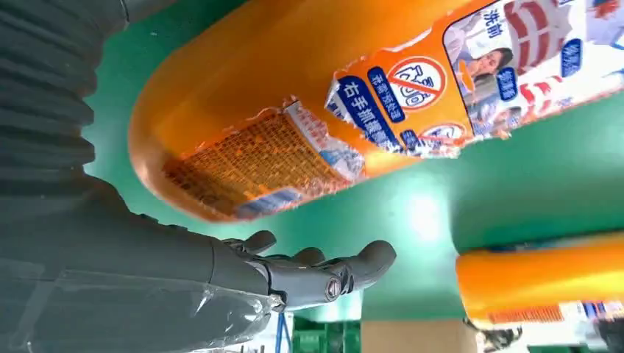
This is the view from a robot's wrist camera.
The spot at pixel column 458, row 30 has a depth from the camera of 8 centimetres.
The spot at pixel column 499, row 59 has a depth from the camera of 9 centimetres.
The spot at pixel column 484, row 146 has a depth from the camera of 21 centimetres.
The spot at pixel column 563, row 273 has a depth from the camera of 28 centimetres.
